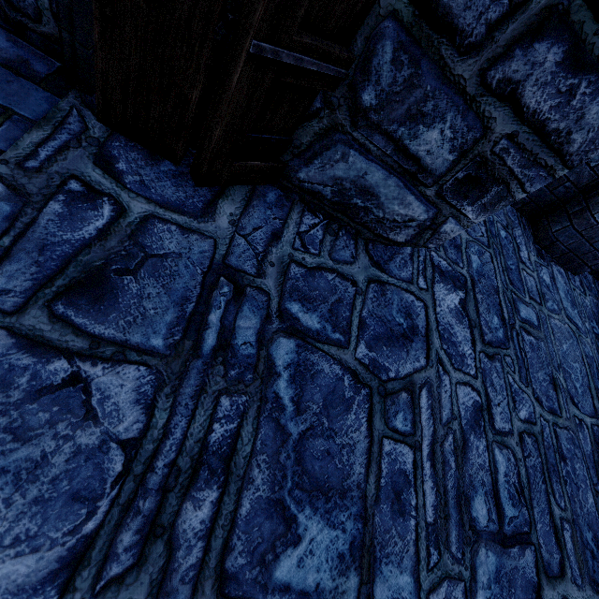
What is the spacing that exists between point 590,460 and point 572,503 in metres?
0.59

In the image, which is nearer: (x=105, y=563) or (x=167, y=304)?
(x=105, y=563)

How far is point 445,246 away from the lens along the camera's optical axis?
2.49m

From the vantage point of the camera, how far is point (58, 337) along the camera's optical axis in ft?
3.15

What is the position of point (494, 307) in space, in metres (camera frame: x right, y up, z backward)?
(1.66, -0.07, -2.55)

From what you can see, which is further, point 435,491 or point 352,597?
point 435,491

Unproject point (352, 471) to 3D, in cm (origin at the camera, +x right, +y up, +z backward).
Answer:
(23, -76, -132)

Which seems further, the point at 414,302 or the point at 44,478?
the point at 414,302

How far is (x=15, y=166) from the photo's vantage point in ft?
3.51

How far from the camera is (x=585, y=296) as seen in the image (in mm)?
3982

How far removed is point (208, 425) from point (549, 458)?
2.48 meters

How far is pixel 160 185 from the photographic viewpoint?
134cm

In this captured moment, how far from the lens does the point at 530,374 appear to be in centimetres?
245

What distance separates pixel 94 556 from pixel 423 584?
4.30ft

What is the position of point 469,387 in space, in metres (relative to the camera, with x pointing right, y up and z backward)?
(1.12, -0.58, -1.97)

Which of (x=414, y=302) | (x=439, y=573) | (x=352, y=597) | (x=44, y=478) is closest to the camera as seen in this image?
(x=44, y=478)

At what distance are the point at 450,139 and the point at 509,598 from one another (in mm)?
2254

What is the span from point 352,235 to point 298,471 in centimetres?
135

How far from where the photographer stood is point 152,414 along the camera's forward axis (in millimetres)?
1014

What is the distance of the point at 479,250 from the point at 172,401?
2.88 m

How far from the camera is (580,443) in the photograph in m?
2.47

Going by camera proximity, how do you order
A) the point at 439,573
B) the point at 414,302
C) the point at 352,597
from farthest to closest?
the point at 414,302 → the point at 439,573 → the point at 352,597

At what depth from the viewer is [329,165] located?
1.51 meters
